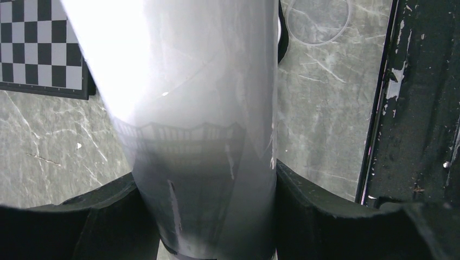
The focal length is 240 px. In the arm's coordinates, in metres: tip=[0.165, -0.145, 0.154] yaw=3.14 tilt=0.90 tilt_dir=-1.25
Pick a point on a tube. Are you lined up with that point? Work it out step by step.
Tube: pixel (179, 54)
Spot straight below the gripper: (270, 141)
Gap right in the image: about 0.026 m (measured parallel to the ground, though from here the point appears left of the landing spot)
Gap up in the image: about 0.041 m
Image right, in the arm's axes = (cos(yaw), sin(yaw)) = (cos(3.14), sin(3.14)) = (-1.000, 0.002)
Image up, in the arm's axes = (-sin(yaw), cos(yaw)) = (-0.002, -1.000)
Move = gap right * image right + gap up * image up = 0.026 * (-1.000, 0.002) + 0.041 * (-0.002, -1.000) = (-0.026, -0.041) m
Target = tip + move = (0.165, -0.145) + (-0.026, -0.041) = (0.139, -0.186) m
Distance to move = sqrt((-0.026)^2 + (-0.041)^2) = 0.049 m
Lined up (within 0.02 m)? 0.049 >= 0.02, so no
